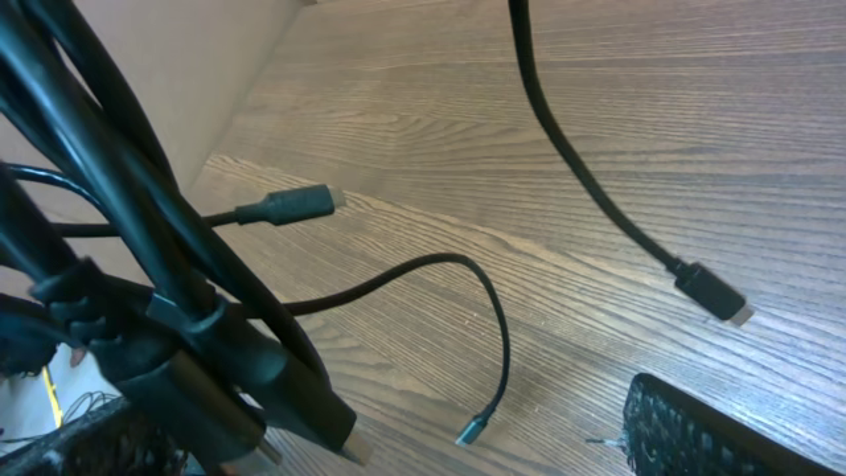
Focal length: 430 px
Ignoring sideways offset, the small plug at (471, 431) is ahead of the fingertips along the tool axis by 187 millimeters.
Depth aside, aligning with the small plug at (471, 431) needs a move of 42 millimeters right and 227 millimeters down.
